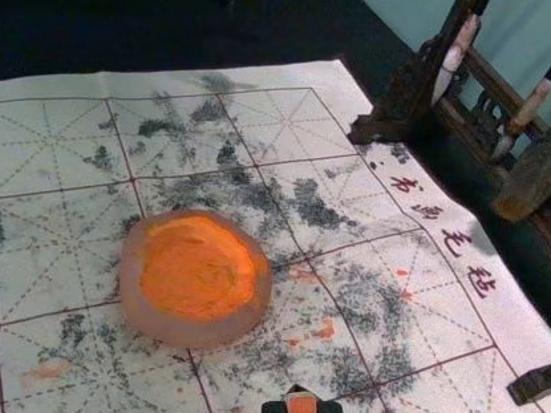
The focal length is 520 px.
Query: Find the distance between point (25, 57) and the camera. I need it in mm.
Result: roughly 463 millimetres
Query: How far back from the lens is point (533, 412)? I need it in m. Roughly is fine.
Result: roughly 0.31 metres
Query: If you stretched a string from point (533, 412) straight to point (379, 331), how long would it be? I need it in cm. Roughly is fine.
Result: roughly 11 centimetres
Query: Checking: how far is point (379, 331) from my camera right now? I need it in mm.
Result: roughly 329 millimetres
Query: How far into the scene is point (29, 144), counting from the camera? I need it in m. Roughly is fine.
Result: roughly 0.39 metres
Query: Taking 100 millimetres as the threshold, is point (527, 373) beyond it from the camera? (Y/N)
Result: Y
